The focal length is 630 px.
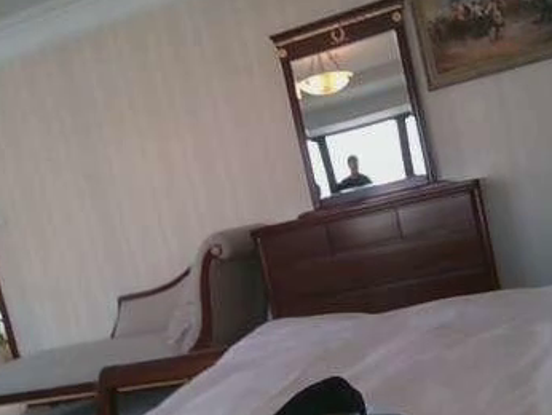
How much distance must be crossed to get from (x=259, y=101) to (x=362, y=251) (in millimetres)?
1145

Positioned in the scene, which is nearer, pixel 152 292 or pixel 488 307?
pixel 488 307

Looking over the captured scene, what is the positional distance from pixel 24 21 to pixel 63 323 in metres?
1.90

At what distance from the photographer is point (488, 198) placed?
321.7 centimetres

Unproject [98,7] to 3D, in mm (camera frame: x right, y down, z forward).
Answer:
(-1039, -1169, 3945)

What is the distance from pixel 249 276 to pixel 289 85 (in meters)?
1.06

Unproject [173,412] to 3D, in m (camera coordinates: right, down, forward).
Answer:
(-0.171, 0.343, 1.029)

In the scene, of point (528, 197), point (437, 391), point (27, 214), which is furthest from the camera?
point (27, 214)

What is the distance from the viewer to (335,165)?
3458mm

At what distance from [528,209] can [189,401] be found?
2543 millimetres

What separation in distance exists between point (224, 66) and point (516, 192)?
1763 millimetres

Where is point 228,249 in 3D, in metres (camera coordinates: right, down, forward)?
(-0.218, 0.206, 2.997)

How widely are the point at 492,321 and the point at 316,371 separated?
338 mm

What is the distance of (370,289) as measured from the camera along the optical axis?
9.777 feet

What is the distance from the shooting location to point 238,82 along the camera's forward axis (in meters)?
3.67

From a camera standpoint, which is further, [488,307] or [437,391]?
[488,307]

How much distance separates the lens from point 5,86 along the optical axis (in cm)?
421.1

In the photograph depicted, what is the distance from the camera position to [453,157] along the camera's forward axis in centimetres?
327.3

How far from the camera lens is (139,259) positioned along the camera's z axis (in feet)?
12.99

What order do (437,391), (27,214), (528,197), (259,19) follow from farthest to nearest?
(27,214) > (259,19) > (528,197) > (437,391)

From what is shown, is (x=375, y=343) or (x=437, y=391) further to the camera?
(x=375, y=343)

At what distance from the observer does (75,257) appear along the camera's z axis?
412.3 centimetres

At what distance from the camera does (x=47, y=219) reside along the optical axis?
4.18 m
